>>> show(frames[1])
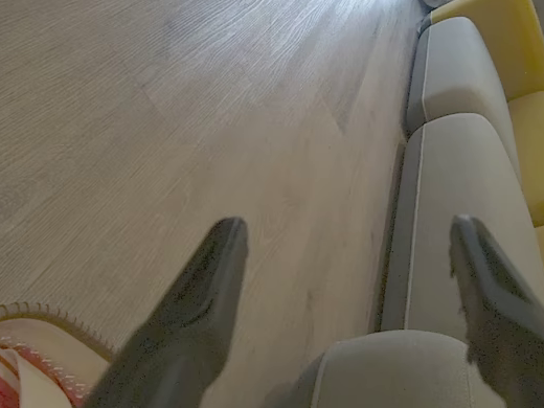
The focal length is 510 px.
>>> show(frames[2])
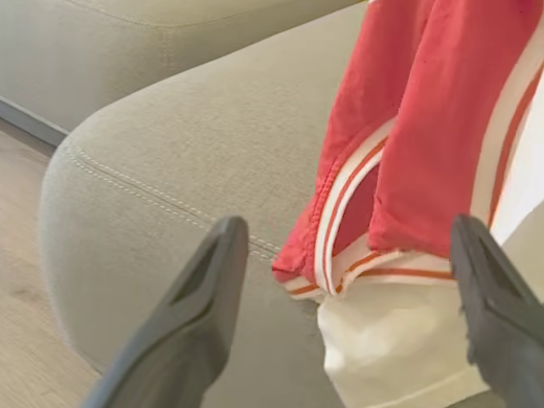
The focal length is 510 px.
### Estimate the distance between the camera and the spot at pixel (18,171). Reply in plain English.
Roughly 1.03 m.

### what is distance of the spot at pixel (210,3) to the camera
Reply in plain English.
Looks like 0.78 m.

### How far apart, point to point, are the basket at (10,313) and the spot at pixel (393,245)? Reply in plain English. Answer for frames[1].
approx 1.11 m

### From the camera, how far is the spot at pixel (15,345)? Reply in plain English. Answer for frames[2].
I'd estimate 0.72 m.

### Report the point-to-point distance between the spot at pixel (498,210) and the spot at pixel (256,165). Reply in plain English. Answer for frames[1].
My estimate is 0.69 m.

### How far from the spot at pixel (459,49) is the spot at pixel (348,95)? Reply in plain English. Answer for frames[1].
1.04 m

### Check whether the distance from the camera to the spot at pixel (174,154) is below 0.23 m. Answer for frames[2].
No.

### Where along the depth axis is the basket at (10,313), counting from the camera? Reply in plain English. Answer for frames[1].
It's about 0.41 m away.

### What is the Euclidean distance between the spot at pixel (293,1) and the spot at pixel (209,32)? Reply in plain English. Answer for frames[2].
Somewhere around 0.23 m.

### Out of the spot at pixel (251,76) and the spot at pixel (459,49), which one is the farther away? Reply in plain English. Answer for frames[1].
The spot at pixel (459,49), it's more distant.

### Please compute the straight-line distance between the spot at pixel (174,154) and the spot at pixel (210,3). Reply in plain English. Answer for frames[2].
~0.44 m

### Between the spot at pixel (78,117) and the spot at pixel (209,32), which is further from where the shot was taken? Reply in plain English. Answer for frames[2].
The spot at pixel (78,117) is further away.

